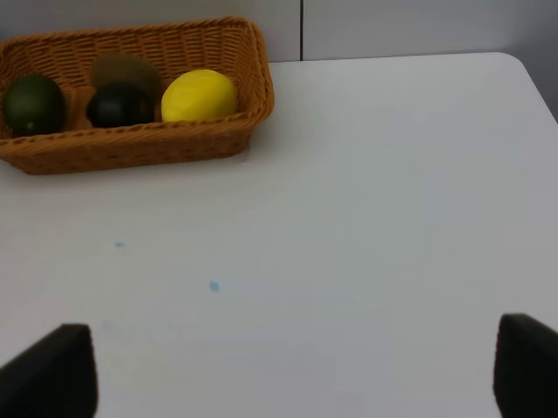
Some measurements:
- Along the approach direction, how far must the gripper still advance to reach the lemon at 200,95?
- The lemon at 200,95: 16.6 in.
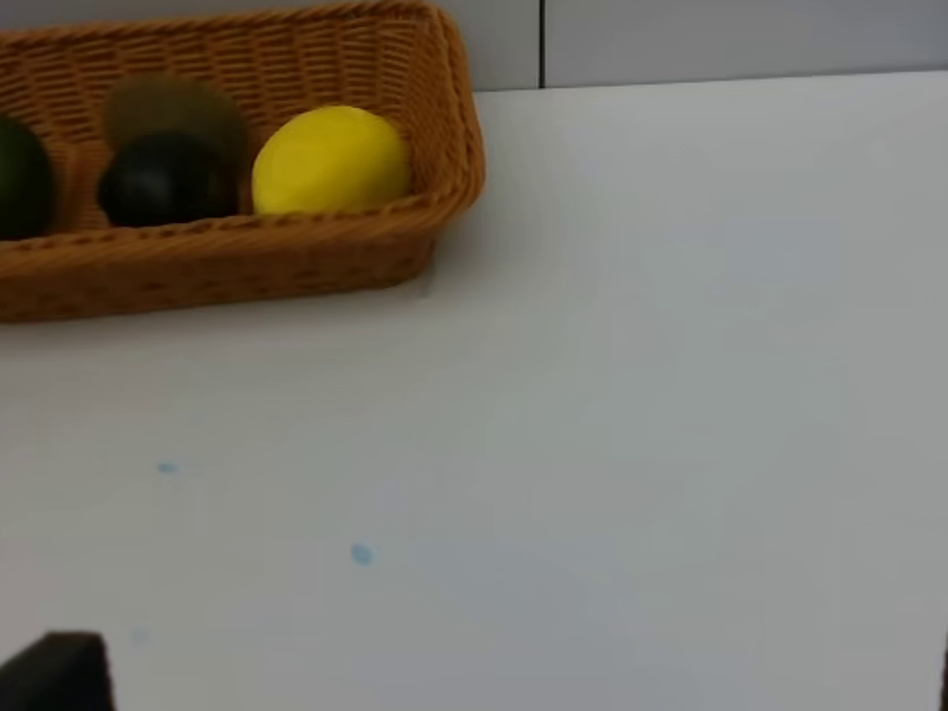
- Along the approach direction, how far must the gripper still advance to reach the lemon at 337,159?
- The lemon at 337,159: 16.6 in.
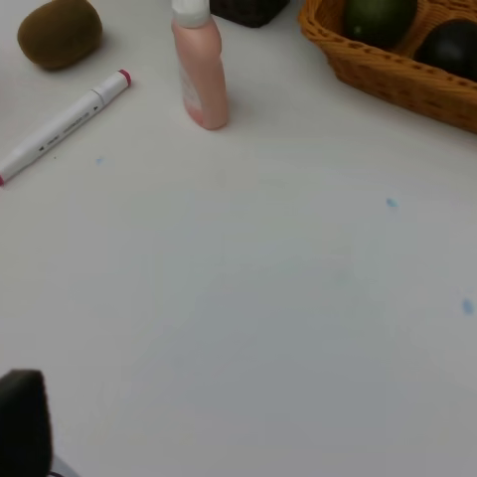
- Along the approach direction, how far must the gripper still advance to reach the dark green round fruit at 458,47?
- The dark green round fruit at 458,47: 15.6 in.
